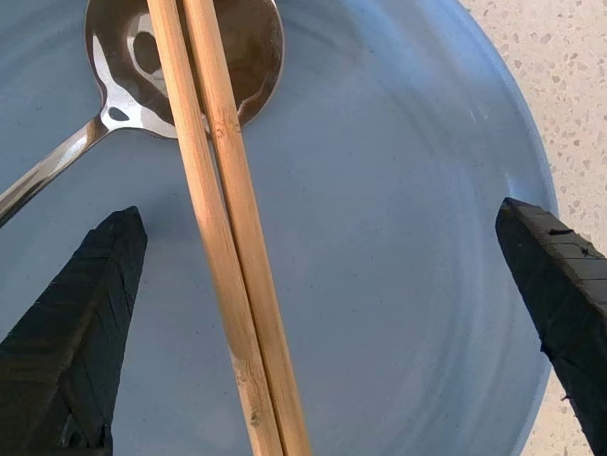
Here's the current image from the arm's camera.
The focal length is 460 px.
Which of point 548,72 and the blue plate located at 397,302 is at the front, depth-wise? the blue plate located at 397,302
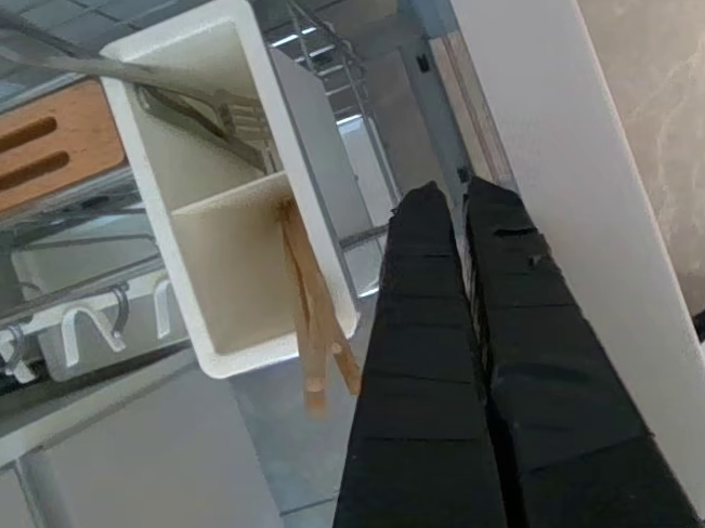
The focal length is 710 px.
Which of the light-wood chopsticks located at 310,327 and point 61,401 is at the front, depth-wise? the light-wood chopsticks located at 310,327
